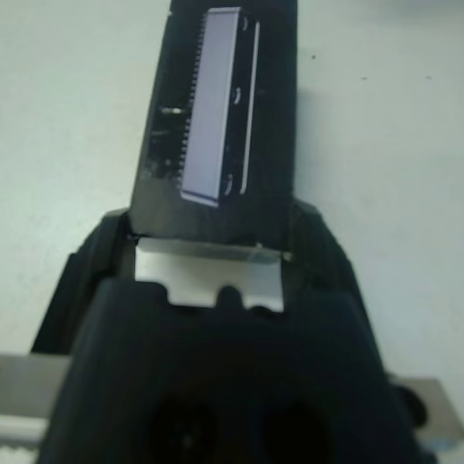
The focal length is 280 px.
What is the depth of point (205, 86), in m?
0.105
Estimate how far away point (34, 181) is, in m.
0.152
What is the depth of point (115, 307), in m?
0.053
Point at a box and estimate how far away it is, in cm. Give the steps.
Pixel: (214, 188)
Opposite edges: (147, 119), (294, 132)
Span in the image = √((294 − 147)² + (132 − 119)²) = 148 px
Physical span ≈ 5.3 cm
Depth = focal length × physical span / span in the image = 280 × 5.3 / 148 = 10.0 cm
